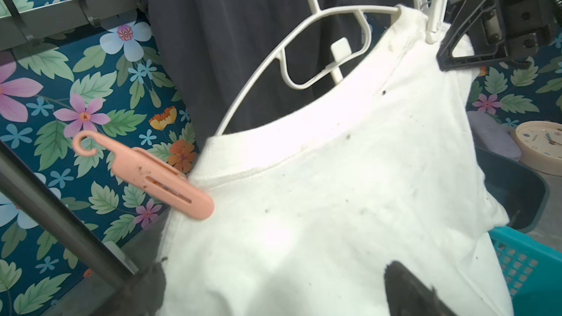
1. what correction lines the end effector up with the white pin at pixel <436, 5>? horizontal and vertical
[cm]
14.5 cm right, 8.4 cm up
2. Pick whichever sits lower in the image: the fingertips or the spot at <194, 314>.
the spot at <194, 314>
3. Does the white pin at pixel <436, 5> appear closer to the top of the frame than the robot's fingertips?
yes
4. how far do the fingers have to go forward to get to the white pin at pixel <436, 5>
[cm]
18.9 cm
